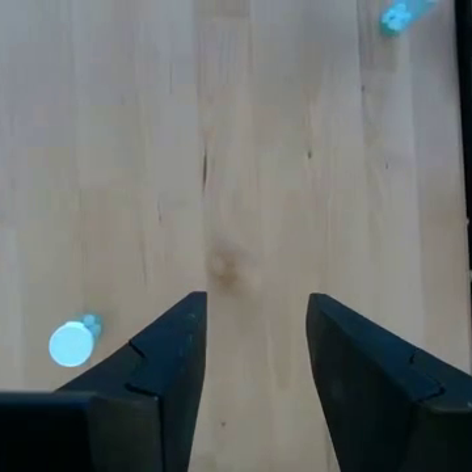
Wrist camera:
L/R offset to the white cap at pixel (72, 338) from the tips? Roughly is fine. 10 cm to the left.
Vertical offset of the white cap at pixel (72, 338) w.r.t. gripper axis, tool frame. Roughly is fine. 9 cm down.
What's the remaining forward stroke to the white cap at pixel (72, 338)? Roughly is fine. ~13 cm.
